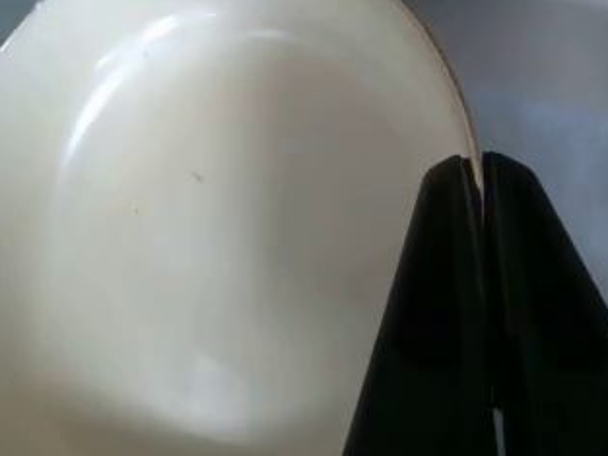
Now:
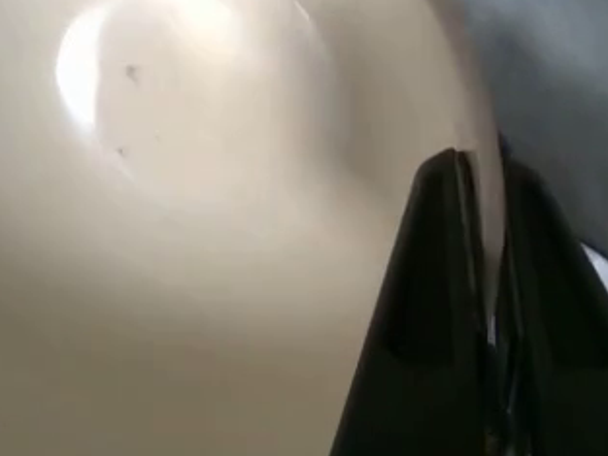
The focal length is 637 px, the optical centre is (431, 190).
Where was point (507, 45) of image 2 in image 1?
hidden
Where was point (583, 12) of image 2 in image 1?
hidden
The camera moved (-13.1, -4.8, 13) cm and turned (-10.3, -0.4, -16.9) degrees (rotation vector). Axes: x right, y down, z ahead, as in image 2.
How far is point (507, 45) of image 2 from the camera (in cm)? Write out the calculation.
In image 1: hidden, so can't triangulate
Depth by eye ≈ 65.1 cm
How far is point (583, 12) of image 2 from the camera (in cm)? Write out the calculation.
In image 1: hidden, so can't triangulate
Depth by eye ≈ 63.6 cm
